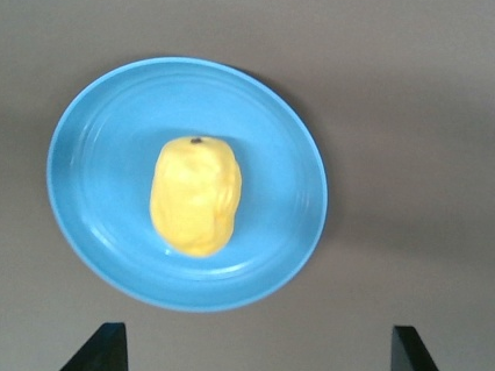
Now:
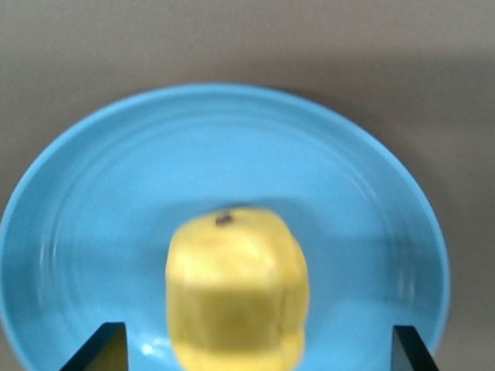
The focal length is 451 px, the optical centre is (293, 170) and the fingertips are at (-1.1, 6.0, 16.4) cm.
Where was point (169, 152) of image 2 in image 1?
[171, 95]
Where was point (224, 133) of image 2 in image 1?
[208, 90]
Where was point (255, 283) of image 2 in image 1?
[206, 179]
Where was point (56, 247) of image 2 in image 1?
[90, 135]
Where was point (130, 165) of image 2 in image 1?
[146, 98]
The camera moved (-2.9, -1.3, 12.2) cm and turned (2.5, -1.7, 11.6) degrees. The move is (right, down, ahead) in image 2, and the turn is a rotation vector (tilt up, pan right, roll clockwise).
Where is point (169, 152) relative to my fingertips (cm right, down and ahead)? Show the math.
In image 1: (171, 95)
Lens distortion: small
Corrected for the turn = (171, 95) rotated by (-2.5, 1.7, -11.6) degrees = (175, 140)
Shift in y = 140 − 152 = -12 px
Pixels from centre = 140 − 170 = -30 px
Depth = (focal length × move down − pixels from centre × move ahead) ÷ shift = (451 × (-1.3) − (-30) × 12.2) ÷ (-12) = (-586.3 − (-366)) ÷ (-12) = -220.3 ÷ (-12) = 18.4 cm
Right of the camera = (x − centre x) × depth ÷ focal length = (169 − 293) × 18.4 ÷ 451 = -5.1 cm
Down from the camera = (y − centre y) × depth ÷ focal length = (152 − 170) × 18.4 ÷ 451 = -0.7 cm
Offset = (right, down, depth) − fingertips = (-5.1, -0.7, 18.4) − (-1.1, 6.0, 16.4) = (-4.0, -6.7, 2.0) cm
Between the fingers? no
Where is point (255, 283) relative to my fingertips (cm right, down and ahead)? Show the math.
In image 1: (206, 179)
Lens distortion: small
Corrected for the turn = (206, 179) rotated by (-2.5, 1.7, -11.6) degrees = (225, 214)
Shift in y = 214 − 283 = -69 px
Pixels from centre = 214 − 170 = 44 px
Depth = (focal length × move down − pixels from centre × move ahead) ÷ shift = (451 × (-1.3) − 44 × 12.2) ÷ (-69) = (-586.3 − 536.8) ÷ (-69) = -1123.1 ÷ (-69) = 16.3 cm
Right of the camera = (x − centre x) × depth ÷ focal length = (255 − 293) × 16.3 ÷ 451 = -1.4 cm
Down from the camera = (y − centre y) × depth ÷ focal length = (283 − 170) × 16.3 ÷ 451 = 4.1 cm
Offset = (right, down, depth) − fingertips = (-1.4, 4.1, 16.3) − (-1.1, 6.0, 16.4) = (-0.3, -1.9, -0.1) cm
Between the fingers? no
